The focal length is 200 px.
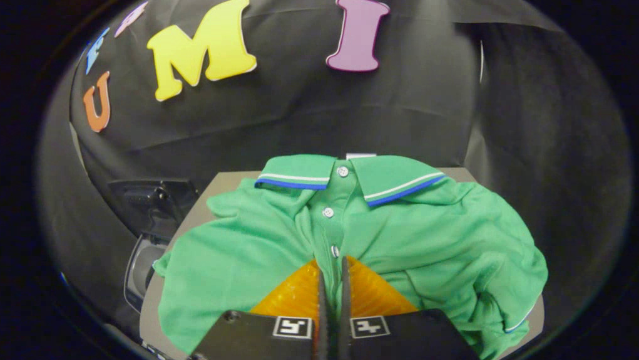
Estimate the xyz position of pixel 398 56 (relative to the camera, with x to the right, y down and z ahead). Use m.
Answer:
(0.200, -0.381, 0.406)

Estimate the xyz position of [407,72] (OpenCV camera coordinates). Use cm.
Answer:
(22.9, -33.5, 42.9)

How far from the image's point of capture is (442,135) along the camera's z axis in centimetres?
49.8

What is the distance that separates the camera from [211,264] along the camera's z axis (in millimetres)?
123

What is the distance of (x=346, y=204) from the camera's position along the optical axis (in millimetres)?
163

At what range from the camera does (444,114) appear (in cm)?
46.1

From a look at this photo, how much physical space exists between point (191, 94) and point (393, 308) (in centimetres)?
68.3

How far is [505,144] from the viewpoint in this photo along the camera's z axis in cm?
33.4

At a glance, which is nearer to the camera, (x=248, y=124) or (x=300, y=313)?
(x=300, y=313)

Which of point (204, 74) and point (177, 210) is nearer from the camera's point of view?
point (177, 210)

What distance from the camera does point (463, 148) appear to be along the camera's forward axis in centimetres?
49.1

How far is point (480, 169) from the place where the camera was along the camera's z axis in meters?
0.443

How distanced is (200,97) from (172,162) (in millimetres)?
332

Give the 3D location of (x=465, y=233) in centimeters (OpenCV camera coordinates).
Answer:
(10.9, 4.7, 11.8)

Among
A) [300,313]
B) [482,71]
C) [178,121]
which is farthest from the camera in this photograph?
[178,121]

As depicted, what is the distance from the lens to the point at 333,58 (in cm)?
43.0

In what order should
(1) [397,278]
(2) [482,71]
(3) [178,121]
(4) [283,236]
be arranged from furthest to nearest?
(3) [178,121], (2) [482,71], (4) [283,236], (1) [397,278]

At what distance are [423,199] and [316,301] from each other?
123 millimetres

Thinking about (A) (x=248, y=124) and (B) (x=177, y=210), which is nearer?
(B) (x=177, y=210)

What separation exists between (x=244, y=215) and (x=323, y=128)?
47.7 cm

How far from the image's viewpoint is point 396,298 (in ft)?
0.264

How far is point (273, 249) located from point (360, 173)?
96 millimetres

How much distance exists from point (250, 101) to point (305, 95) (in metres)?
0.157
